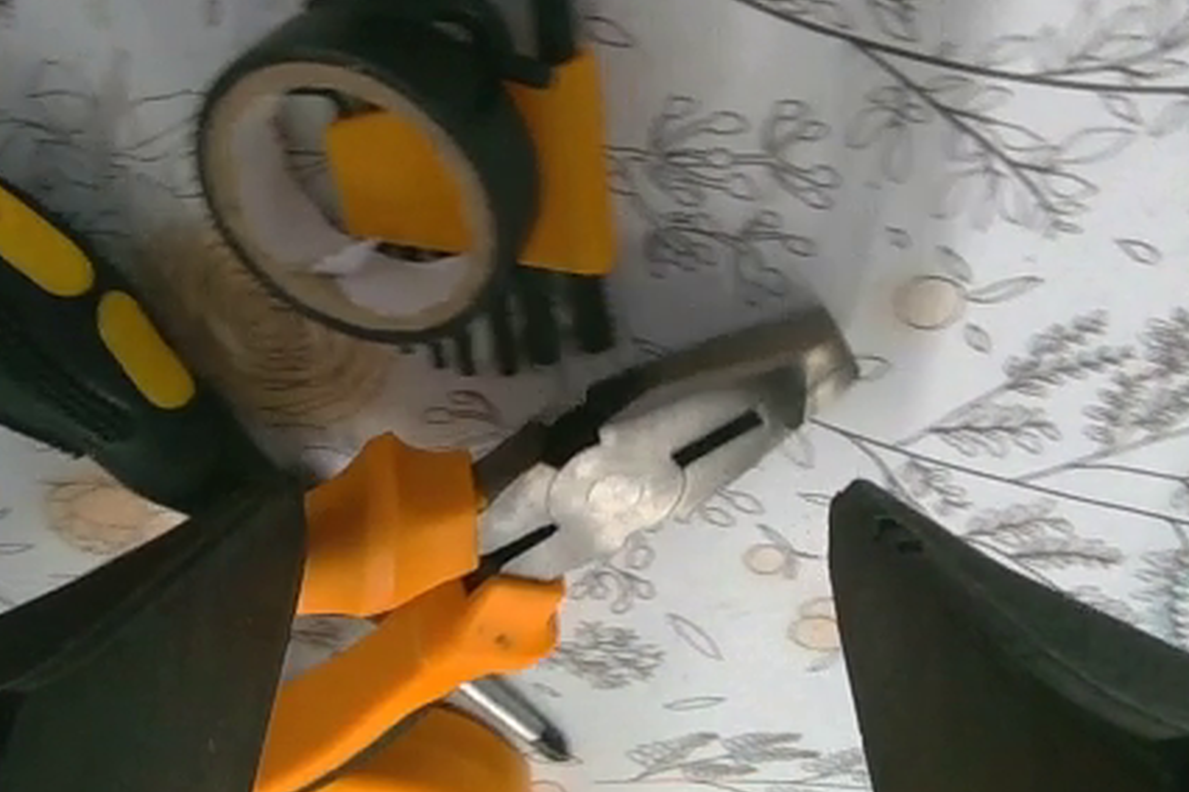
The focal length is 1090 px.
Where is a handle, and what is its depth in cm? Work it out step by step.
Location: (456, 637)
Edges: (369, 634), (413, 712)
Span in the image = √((413 − 369)² + (712 − 634)²) = 90 px
True span ≈ 1.3 cm
Distance = focal length × true span ÷ span in the image = 1090 × 1.3 ÷ 90 = 15.7 cm
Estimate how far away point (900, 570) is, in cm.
11.5
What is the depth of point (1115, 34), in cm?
12.8
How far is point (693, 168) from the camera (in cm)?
14.3
